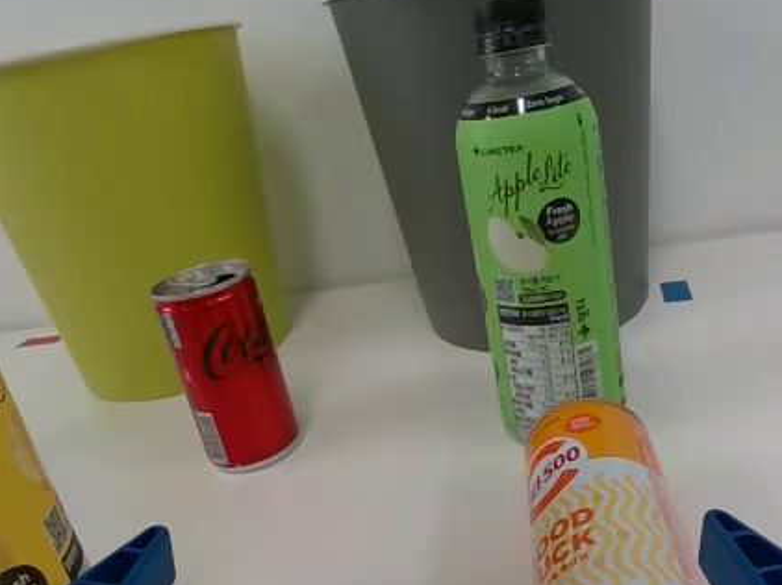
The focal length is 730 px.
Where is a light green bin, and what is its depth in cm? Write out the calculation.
Location: (126, 200)
Opposite edges: (102, 48), (167, 397)
Apparent size = √((167 − 102)² + (397 − 48)²) = 355 px
Real size ≈ 22.7 cm
Distance from the camera = focal length × real size ÷ apparent size = 730 × 22.7 ÷ 355 = 46.7 cm
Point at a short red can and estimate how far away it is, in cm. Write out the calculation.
Location: (227, 363)
Opposite edges: (196, 269), (261, 465)
Apparent size = √((261 − 196)² + (465 − 269)²) = 206 px
Real size ≈ 11.1 cm
Distance from the camera = focal length × real size ÷ apparent size = 730 × 11.1 ÷ 206 = 39.3 cm
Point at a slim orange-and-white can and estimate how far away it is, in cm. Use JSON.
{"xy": [621, 584], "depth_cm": 19.9}
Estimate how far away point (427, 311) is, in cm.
56.4
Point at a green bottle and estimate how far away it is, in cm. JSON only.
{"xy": [542, 234], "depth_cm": 31.1}
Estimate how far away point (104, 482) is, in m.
0.411
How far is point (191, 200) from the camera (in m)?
0.470
